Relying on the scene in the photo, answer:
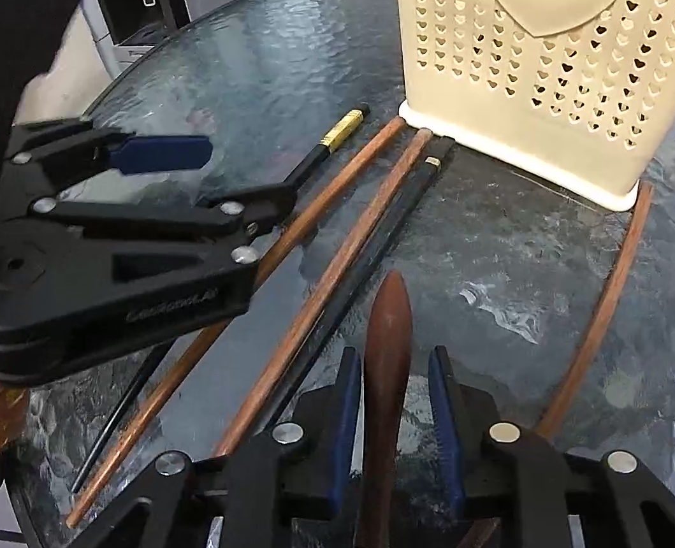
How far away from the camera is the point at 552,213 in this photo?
0.508 ft

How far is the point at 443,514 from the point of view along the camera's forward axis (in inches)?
4.06

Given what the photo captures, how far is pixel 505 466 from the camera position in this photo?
0.065 meters

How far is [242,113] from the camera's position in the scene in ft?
0.750

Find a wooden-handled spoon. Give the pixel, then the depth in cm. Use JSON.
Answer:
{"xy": [384, 388], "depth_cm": 11.6}

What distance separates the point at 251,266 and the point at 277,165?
0.106 m

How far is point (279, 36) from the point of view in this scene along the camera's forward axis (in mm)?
290

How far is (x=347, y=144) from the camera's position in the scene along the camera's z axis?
0.197 m

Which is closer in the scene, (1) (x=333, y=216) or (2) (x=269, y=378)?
(2) (x=269, y=378)

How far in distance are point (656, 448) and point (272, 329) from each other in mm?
152

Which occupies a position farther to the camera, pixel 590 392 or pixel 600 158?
pixel 600 158

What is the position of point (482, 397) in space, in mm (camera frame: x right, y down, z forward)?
(35, 31, 88)

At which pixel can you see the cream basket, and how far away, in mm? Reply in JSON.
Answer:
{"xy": [552, 36], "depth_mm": 110}

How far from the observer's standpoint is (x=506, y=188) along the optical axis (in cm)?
16.6

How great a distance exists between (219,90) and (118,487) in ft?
0.820

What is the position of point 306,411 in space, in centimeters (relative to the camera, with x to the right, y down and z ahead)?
(-0.8, 3.3, 9.0)

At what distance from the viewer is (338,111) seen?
0.214 metres

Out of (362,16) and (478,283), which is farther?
(362,16)

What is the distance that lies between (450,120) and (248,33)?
0.237 m
